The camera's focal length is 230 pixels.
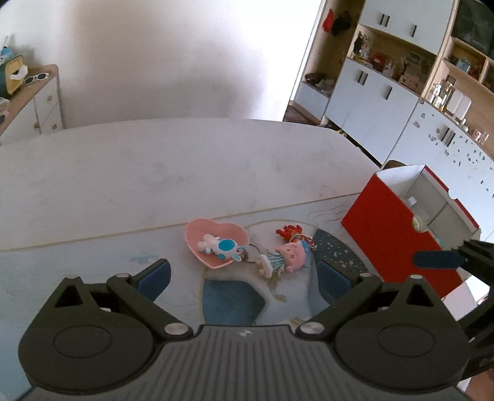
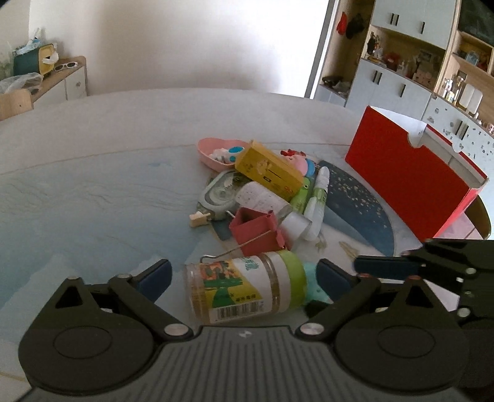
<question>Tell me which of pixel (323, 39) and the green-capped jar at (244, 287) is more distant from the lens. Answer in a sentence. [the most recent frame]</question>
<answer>For pixel (323, 39) versus the green-capped jar at (244, 287), the deeper object is pixel (323, 39).</answer>
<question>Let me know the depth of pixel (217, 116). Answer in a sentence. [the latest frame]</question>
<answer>From where the picture was taken, pixel (217, 116) is about 16.2 in away.</answer>
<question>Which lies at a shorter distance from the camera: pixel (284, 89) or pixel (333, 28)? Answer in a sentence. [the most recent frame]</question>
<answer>In the depth comparison of pixel (284, 89) and pixel (333, 28), the closer one is pixel (284, 89).</answer>
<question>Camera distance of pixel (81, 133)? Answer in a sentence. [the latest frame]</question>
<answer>The camera sees pixel (81, 133) at a depth of 12.3 in.</answer>
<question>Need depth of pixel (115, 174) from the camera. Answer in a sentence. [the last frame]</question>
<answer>Pixel (115, 174) is at a depth of 9.9 in.</answer>
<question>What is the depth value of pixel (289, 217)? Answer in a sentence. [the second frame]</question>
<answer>Along the camera's viewing axis, pixel (289, 217) is 7.5 in out.</answer>
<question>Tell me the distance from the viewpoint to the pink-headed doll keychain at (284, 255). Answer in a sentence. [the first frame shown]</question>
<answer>Relative to the camera, the pink-headed doll keychain at (284, 255) sits at a depth of 10.4 in.</answer>
